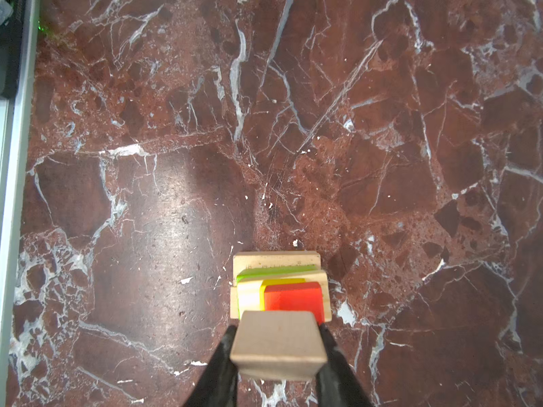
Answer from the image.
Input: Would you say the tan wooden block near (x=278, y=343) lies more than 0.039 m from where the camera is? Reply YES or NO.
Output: YES
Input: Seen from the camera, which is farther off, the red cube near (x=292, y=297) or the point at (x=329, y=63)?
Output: the point at (x=329, y=63)
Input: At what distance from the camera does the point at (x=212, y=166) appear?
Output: 23.8 cm
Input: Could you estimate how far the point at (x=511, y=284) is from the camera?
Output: 21.0 cm
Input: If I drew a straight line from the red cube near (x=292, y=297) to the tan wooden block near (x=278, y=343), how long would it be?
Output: 4.1 cm
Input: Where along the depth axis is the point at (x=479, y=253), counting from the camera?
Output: 21.5 cm
